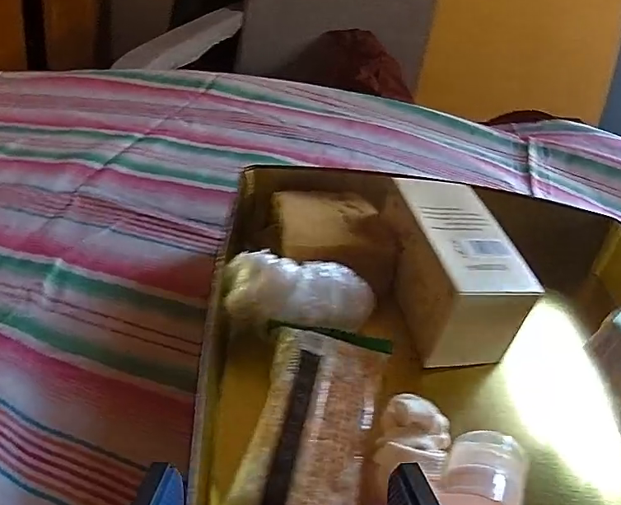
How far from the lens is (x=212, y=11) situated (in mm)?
1051

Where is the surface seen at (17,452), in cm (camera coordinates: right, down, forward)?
(-13.2, 8.5, 18.7)

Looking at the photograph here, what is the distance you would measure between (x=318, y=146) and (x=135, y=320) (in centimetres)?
25.1

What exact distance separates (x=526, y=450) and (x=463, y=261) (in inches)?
3.87

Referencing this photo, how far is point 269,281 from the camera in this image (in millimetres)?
240

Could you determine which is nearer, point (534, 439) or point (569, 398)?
point (534, 439)

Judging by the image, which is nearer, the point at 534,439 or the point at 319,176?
the point at 534,439

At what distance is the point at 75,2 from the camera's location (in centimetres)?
109.5

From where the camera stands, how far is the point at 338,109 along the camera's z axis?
0.516 metres

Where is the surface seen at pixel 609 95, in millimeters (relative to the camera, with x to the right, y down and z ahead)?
(610, -349, 885)

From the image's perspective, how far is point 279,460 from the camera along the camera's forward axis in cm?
17.8

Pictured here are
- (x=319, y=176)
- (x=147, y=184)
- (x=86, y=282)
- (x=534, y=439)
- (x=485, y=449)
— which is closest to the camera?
(x=485, y=449)

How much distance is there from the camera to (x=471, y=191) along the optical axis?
11.64 inches

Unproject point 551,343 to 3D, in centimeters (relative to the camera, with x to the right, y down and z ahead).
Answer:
(14.9, 5.1, 28.5)

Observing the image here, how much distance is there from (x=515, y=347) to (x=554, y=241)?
106mm

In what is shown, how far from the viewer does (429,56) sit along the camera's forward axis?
94.9cm

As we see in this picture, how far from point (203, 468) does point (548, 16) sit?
1.027m

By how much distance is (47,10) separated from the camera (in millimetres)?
991

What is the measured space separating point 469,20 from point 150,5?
2.843ft

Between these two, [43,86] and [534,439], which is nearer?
[534,439]

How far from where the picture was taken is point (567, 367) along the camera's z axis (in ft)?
0.888

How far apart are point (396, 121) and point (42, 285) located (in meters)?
0.377

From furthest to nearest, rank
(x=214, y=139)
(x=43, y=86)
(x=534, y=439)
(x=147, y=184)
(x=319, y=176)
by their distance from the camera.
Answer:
1. (x=43, y=86)
2. (x=214, y=139)
3. (x=147, y=184)
4. (x=319, y=176)
5. (x=534, y=439)
